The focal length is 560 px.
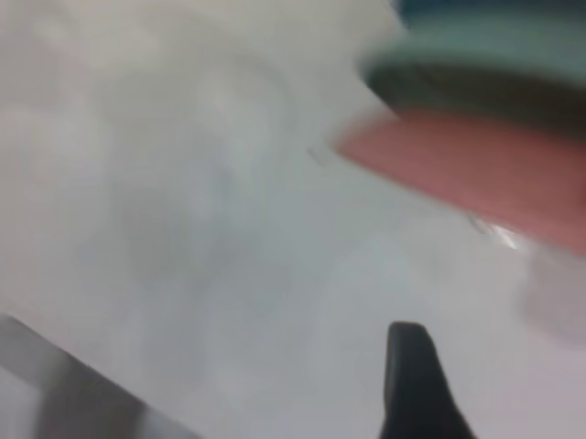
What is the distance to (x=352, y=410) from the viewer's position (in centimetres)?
39.0

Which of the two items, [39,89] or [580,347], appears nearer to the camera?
[580,347]

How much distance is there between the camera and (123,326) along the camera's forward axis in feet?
1.575

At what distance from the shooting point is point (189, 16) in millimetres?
462

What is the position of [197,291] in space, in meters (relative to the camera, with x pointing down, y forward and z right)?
(0.054, 0.448, -0.073)

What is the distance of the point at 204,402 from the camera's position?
44.3 centimetres

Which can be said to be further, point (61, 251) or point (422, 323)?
point (61, 251)

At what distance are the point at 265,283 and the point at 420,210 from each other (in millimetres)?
129

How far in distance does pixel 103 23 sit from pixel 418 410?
0.495 m

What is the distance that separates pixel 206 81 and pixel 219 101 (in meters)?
0.021

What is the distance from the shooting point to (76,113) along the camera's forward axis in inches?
20.11

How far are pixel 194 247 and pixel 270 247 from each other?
0.228 feet

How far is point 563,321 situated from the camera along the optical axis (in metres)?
0.334

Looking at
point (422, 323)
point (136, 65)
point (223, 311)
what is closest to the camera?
point (422, 323)

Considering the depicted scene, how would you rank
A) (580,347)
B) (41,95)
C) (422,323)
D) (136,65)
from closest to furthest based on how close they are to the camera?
(580,347) < (422,323) < (136,65) < (41,95)

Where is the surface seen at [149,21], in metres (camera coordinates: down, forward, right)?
(-0.173, 0.479, -0.118)

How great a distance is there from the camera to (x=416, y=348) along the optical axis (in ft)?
0.358

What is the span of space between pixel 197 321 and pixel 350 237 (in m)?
0.146

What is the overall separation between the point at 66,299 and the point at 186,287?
0.436 feet

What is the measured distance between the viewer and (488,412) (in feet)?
1.153

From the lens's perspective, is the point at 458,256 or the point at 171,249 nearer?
the point at 458,256

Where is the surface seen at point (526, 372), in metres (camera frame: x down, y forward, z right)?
(0.091, 0.342, 0.145)

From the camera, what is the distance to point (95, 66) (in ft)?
1.646
